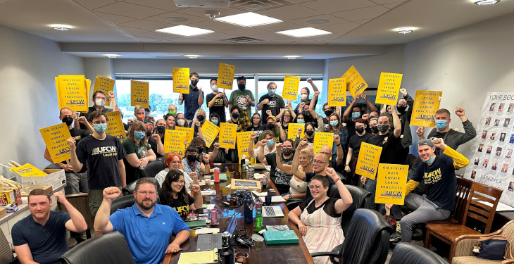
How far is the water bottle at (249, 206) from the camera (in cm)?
315.4
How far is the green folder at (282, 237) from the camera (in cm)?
277.1
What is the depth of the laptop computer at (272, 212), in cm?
343.9
